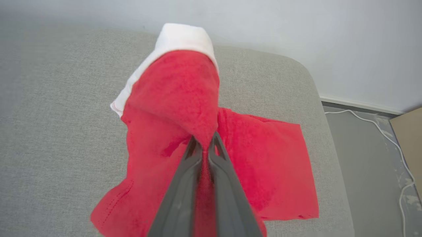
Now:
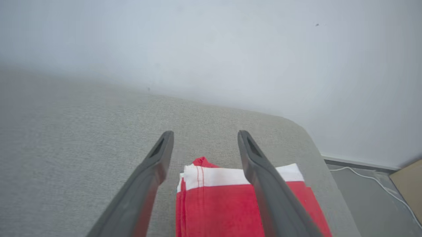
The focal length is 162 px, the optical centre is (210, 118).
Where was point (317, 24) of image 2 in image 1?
out of view
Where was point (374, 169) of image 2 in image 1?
[376, 113]
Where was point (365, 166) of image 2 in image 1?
[367, 110]
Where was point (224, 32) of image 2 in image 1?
out of view
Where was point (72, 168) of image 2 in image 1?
[82, 108]
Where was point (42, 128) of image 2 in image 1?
[46, 73]
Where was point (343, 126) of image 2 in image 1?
[352, 67]
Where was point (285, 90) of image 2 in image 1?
[293, 26]
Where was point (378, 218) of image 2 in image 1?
[367, 156]
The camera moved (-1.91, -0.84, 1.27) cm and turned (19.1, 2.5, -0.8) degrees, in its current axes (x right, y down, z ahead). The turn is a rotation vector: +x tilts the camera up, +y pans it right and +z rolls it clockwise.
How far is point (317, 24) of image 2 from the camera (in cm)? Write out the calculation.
Match in image 1: out of view, so can't triangulate
Depth by eye ≈ 37.0 cm
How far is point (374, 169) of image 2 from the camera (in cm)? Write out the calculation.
Match in image 1: (376, 113)
Lens distortion: too large to triangulate
Depth by eye ≈ 81.8 cm
